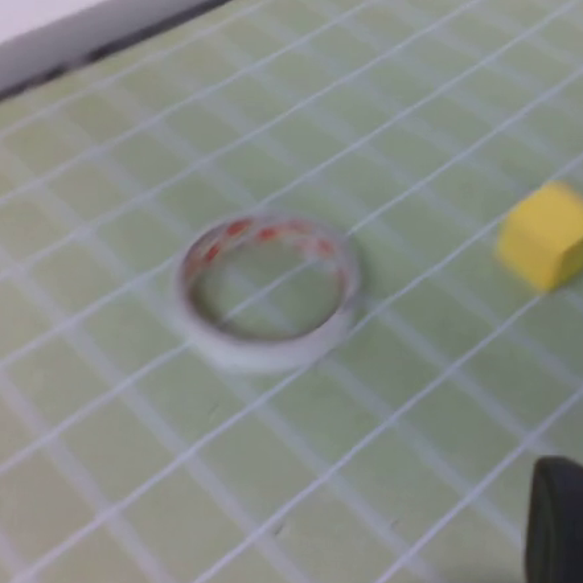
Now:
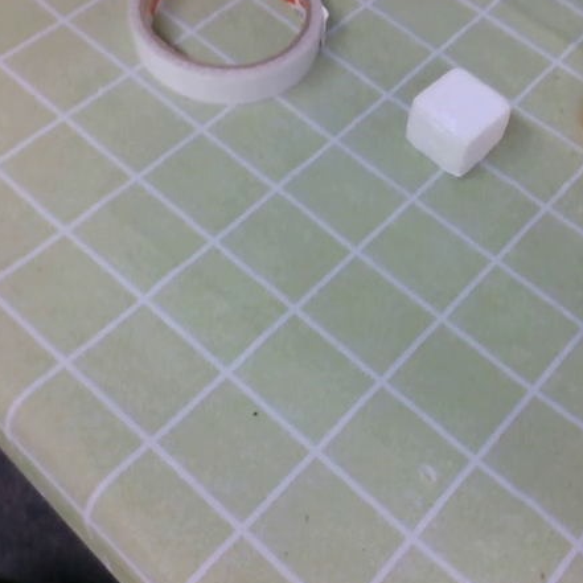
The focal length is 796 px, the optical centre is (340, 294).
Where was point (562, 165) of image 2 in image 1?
out of view
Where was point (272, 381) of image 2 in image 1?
out of view
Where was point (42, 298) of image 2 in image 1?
out of view
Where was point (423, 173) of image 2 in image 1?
out of view
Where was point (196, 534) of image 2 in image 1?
out of view
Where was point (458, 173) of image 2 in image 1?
out of view
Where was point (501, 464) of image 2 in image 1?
out of view
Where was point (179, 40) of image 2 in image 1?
out of view
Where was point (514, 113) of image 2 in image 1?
out of view
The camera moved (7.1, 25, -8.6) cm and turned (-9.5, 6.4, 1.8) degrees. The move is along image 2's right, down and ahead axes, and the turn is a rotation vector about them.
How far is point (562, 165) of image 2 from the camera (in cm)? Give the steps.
In image 1: out of view, so can't triangulate
Depth ≈ 39.7 cm
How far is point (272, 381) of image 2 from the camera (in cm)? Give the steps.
In image 1: out of view, so can't triangulate
Depth ≈ 33.0 cm
